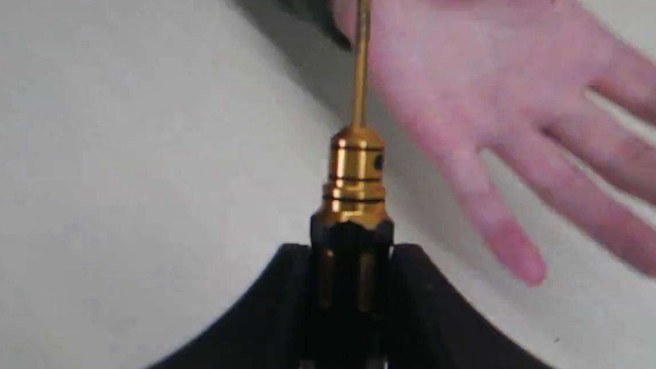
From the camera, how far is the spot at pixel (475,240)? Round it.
Approximately 0.31 metres.

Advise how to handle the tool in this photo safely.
Hold it firmly, point the shaft away from people.

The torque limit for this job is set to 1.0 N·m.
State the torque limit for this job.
1.0 N·m

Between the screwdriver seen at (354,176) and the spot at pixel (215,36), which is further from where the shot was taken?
The spot at pixel (215,36), by depth.

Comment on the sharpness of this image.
The image is rather soft and blurry.

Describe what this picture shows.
A gold and black tool with a thin shaft points up the frame between dark gripper fingers, with an open human hand beside it over a pale surface.

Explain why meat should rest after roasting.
Resting helps the meat keep its juices when it is cut.

